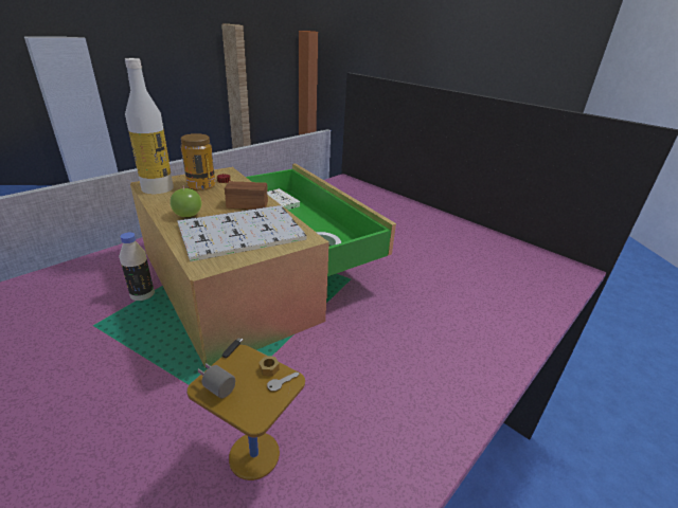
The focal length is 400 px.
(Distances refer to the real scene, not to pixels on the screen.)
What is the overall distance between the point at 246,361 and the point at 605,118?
3.636ft

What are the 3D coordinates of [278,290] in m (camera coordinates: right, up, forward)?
(-0.124, -0.074, 0.813)

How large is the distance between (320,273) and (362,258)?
0.133 metres

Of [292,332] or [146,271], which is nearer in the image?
[292,332]

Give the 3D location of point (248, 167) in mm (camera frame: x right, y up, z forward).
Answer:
(-354, 338, 1562)

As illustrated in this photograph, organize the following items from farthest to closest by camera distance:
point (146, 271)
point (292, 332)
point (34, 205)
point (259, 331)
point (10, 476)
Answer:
point (34, 205) → point (146, 271) → point (292, 332) → point (259, 331) → point (10, 476)

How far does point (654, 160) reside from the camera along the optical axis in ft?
3.380

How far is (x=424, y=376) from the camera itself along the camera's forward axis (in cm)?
81.7

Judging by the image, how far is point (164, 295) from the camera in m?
0.998

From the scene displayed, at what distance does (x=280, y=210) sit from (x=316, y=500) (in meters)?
0.586

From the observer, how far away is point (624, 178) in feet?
3.569

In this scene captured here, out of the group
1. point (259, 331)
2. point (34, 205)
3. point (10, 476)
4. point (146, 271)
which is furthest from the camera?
point (34, 205)

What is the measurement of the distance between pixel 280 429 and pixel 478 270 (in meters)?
0.746

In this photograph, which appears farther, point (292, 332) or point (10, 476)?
point (292, 332)

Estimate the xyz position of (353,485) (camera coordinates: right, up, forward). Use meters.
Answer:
(0.022, -0.360, 0.621)

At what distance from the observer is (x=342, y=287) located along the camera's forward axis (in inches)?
41.99

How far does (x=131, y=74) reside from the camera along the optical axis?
2.877ft

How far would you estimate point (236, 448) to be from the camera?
2.147 feet

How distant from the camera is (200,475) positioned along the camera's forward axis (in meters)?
0.621

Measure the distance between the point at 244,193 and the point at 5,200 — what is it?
0.661 m

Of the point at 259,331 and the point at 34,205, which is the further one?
the point at 34,205

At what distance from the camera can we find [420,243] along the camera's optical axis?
129.4 centimetres

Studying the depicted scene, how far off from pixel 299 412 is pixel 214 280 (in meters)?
0.284
